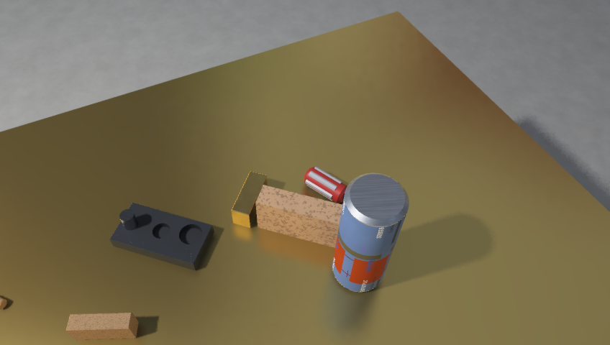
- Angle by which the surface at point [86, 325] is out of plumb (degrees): 88
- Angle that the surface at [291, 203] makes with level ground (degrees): 0
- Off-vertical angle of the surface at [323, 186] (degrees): 38
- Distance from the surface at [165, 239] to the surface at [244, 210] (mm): 87
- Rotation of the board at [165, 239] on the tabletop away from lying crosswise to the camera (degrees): 17
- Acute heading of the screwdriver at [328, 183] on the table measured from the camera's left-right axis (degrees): 36
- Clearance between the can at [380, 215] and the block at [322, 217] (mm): 6
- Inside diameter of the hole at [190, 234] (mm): 24
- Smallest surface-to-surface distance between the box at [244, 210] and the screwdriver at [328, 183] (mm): 42
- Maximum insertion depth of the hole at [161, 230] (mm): 7
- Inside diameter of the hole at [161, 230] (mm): 18
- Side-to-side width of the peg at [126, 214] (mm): 14
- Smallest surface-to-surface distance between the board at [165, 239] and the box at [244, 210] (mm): 22
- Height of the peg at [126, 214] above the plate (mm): 19
